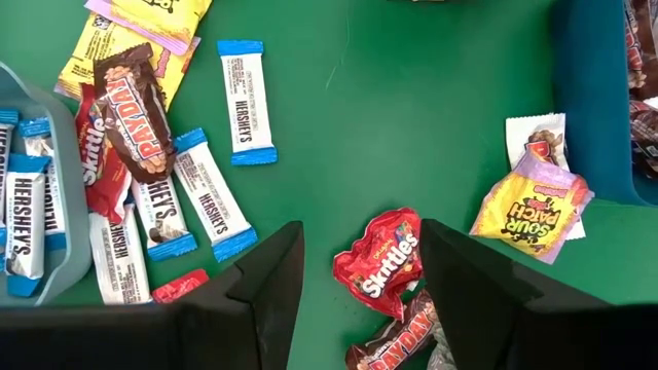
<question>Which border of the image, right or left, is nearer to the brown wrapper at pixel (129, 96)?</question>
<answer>Left.</answer>
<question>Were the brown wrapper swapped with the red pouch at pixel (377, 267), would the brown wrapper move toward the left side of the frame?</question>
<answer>No.</answer>
